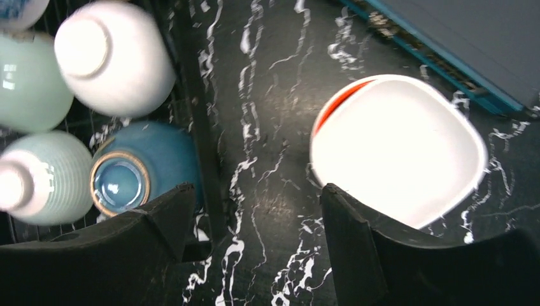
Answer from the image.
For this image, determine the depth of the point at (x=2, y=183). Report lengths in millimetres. about 277 millimetres
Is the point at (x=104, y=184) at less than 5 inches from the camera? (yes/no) no
